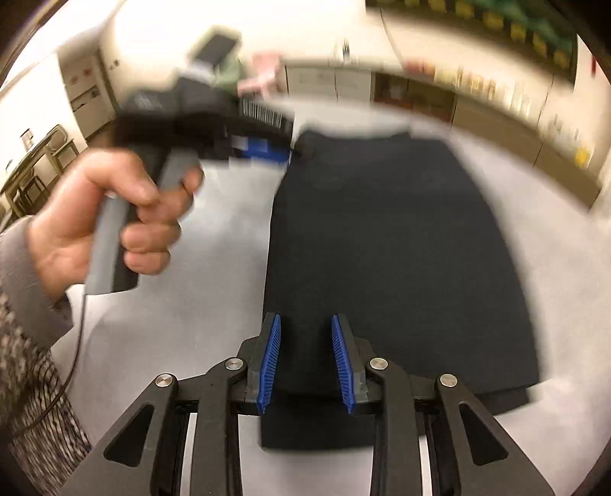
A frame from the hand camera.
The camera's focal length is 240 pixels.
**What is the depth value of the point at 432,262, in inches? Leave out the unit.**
5.5

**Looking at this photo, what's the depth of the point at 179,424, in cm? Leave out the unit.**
5.1

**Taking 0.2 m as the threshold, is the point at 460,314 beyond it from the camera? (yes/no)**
no

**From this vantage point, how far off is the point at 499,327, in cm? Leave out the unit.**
10.9

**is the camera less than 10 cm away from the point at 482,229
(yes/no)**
no

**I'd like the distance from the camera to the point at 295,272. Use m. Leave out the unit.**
0.139

